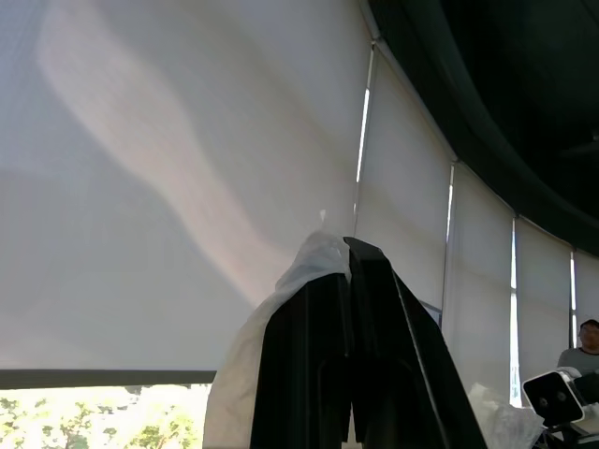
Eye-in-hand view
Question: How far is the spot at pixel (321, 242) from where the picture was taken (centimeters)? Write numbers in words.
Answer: nine centimetres

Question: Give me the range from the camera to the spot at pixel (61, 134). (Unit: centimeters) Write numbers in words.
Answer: sixty centimetres

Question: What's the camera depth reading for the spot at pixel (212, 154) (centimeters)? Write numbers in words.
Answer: eighty-two centimetres

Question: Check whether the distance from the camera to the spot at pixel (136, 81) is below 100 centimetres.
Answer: yes

